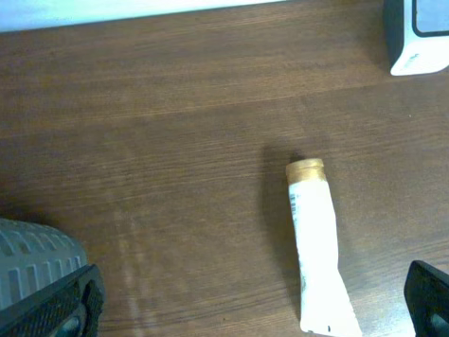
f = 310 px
- How far should the end effector advance along its axis to be level with the tan cap (inches)? A rough figure will do.
- 11 inches
- Relative to where the hand is now, is the tan cap left or right?
- Right
